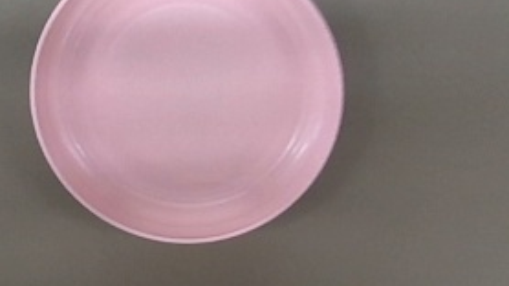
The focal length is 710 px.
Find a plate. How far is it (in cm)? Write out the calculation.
Pixel: (185, 90)
Edges: (30, 92), (343, 92)
Apparent size = 343 - 30 = 313 px
Physical size ≈ 20.0 cm
Distance from the camera = focal length × physical size / apparent size = 710 × 20.0 / 313 = 45.4 cm
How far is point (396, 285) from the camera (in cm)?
51.5
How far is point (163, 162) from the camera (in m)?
0.49
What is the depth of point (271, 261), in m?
0.51
